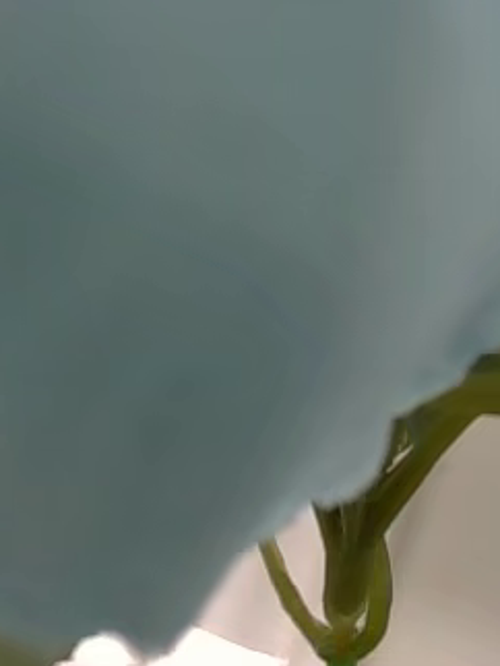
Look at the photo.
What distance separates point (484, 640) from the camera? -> 295 millimetres
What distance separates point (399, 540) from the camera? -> 299 millimetres
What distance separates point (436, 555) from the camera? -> 296 millimetres
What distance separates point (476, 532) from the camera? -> 293 millimetres
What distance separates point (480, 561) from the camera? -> 293 millimetres
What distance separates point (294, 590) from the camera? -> 295 millimetres
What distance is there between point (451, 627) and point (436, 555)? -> 29 millimetres
